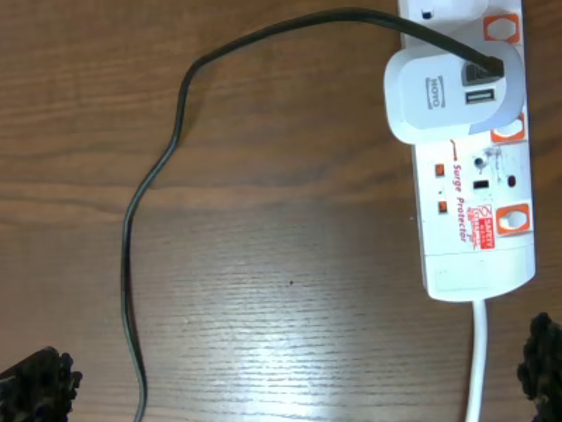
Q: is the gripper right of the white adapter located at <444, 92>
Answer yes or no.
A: No
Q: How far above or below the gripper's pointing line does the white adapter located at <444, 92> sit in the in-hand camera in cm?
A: Up: 2.8 cm
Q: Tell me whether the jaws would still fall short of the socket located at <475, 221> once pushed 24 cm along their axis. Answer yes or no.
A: No
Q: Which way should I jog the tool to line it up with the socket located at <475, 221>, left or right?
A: Right
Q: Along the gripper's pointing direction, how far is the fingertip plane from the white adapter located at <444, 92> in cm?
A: 15.9 cm
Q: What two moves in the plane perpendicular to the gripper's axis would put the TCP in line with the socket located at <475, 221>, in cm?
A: Right: 11.5 cm; down: 4.9 cm
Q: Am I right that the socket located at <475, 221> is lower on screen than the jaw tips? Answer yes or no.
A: No
